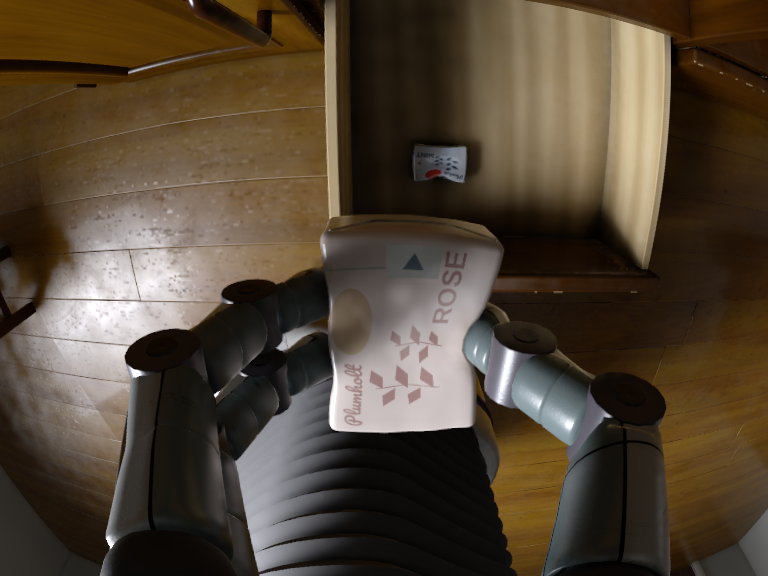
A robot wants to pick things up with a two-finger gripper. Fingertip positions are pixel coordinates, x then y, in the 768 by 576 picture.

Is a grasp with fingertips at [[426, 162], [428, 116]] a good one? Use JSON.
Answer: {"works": false, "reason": "finger_hits_object"}

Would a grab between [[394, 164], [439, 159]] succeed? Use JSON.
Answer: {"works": false, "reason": "finger_hits_object"}

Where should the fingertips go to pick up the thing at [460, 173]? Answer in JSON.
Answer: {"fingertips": [[438, 184], [439, 138]]}

